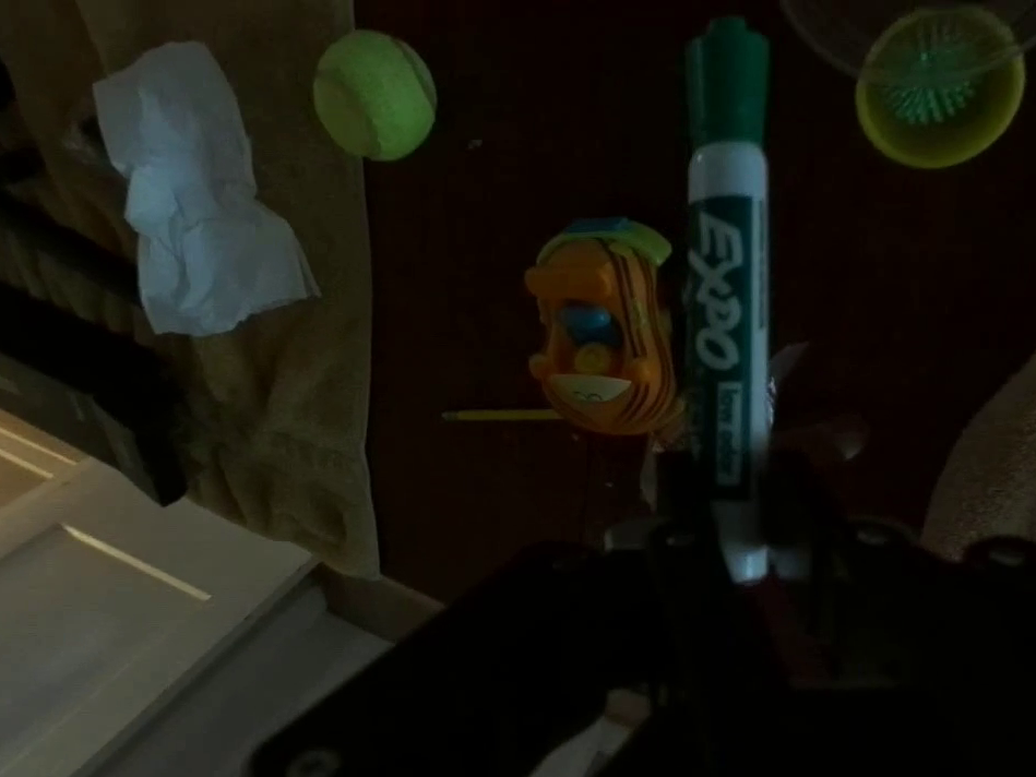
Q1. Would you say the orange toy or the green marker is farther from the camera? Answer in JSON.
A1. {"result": "orange toy"}

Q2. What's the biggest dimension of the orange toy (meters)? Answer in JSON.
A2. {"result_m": 0.112}

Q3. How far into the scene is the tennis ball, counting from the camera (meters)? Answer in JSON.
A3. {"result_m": 0.395}

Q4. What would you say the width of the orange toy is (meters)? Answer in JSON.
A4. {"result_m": 0.062}

